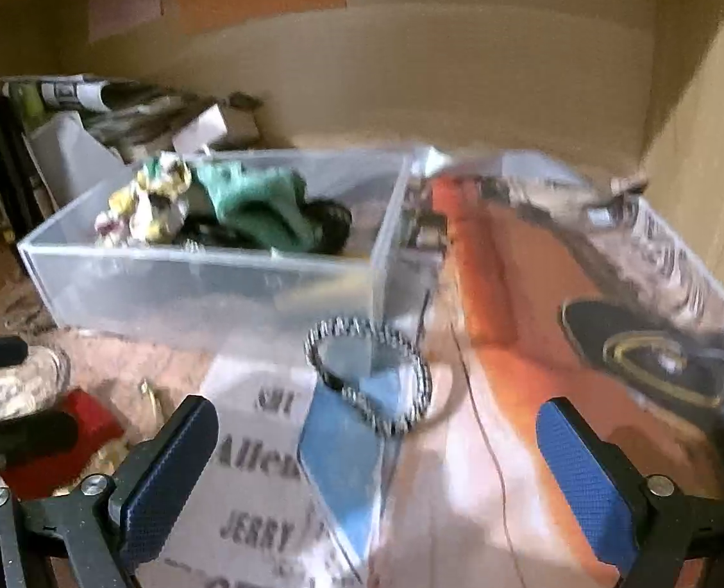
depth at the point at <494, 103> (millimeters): 348
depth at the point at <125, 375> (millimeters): 212
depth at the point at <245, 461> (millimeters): 165
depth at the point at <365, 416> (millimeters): 184
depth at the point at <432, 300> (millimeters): 258
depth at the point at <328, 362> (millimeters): 204
